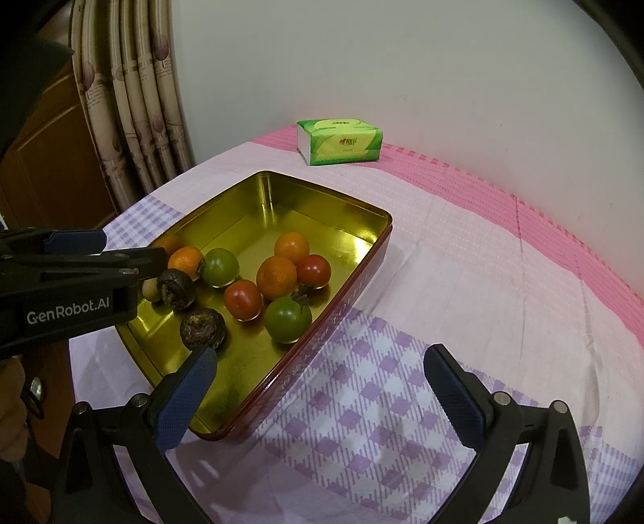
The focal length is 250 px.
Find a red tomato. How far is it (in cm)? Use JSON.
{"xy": [314, 270], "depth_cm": 20.7}
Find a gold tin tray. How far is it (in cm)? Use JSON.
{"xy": [244, 219], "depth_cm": 28.9}
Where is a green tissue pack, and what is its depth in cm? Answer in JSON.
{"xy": [338, 140], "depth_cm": 36.3}
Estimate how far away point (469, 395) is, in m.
0.065
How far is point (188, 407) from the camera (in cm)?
7.3
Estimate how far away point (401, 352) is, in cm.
18.2
